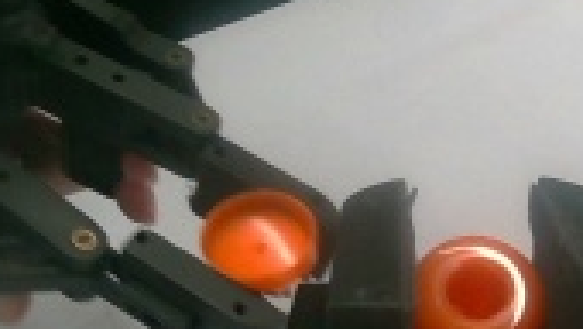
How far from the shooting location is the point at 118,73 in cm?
19.8

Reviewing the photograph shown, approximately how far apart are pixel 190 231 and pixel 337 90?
0.432ft

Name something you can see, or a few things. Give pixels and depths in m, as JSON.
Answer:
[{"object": "small orange bottle", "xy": [478, 306], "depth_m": 0.090}]

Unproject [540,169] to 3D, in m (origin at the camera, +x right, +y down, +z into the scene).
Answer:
(0.113, 0.002, 0.327)

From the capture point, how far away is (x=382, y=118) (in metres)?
0.396

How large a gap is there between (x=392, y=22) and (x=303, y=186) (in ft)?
1.063

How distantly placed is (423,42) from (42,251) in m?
0.336

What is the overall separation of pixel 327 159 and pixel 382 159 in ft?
0.093

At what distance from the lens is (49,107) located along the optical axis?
0.675 ft

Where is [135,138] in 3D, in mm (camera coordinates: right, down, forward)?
(-39, -6, 202)

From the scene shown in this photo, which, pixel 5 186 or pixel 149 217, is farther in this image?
pixel 149 217

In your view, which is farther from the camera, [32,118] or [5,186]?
[32,118]

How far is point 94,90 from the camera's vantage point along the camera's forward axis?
0.196 m

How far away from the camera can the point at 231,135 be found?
0.417 m

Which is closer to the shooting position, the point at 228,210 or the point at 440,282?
the point at 440,282

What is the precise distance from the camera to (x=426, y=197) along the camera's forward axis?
0.331 meters

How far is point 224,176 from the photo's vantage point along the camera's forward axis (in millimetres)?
197

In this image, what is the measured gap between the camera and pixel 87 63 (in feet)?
0.647
